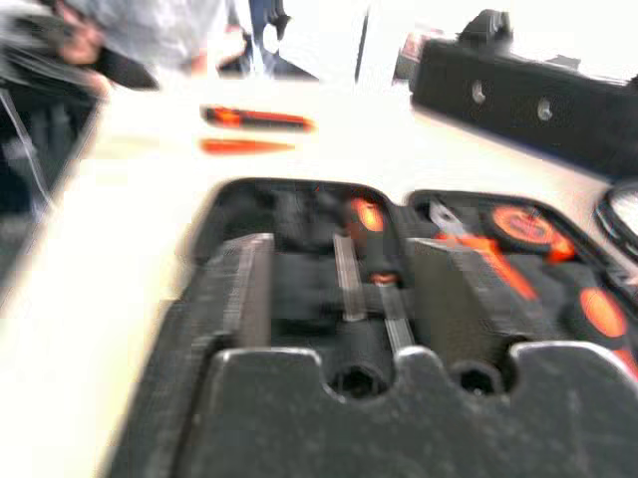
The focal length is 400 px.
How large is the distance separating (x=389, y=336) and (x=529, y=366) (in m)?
0.149

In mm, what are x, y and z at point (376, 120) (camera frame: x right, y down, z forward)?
(89, -164, 562)

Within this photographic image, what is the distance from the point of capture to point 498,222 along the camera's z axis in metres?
0.288

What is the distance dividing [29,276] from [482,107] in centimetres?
49.6

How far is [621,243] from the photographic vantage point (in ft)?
1.002

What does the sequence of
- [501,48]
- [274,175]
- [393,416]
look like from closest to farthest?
[393,416] → [274,175] → [501,48]

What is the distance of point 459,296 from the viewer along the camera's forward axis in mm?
77

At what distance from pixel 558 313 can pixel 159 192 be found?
29.9cm

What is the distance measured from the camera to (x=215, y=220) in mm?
266

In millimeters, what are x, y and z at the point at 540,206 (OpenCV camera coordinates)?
(185, -24, 318)

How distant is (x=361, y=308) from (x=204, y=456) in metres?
0.172

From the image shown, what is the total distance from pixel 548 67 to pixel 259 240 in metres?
0.473

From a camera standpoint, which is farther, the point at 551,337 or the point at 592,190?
the point at 592,190

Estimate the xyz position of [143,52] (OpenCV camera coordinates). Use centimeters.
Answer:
(-45.3, -48.8, 103.7)

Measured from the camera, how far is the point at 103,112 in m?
0.472

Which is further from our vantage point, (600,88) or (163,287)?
(600,88)

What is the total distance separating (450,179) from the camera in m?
0.413

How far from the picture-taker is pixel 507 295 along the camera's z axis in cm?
7.2

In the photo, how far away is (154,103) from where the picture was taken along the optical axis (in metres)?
0.521

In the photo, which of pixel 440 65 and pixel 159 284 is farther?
pixel 440 65

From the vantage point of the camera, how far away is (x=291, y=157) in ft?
1.366

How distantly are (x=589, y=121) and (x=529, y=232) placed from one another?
0.232 meters

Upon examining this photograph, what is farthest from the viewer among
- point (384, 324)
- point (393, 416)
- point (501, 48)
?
point (501, 48)
